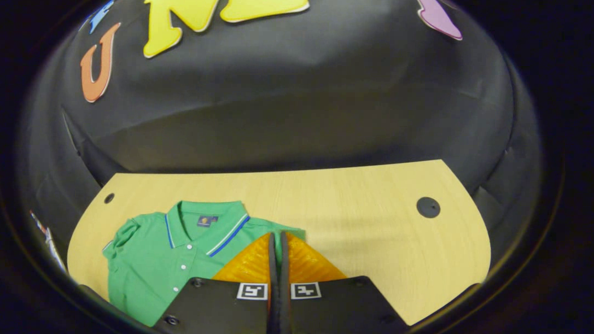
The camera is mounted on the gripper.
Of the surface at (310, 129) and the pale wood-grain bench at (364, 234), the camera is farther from the surface at (310, 129).
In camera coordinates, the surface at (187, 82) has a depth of 9.7 in.
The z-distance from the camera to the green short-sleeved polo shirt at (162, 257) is 7.8 in.
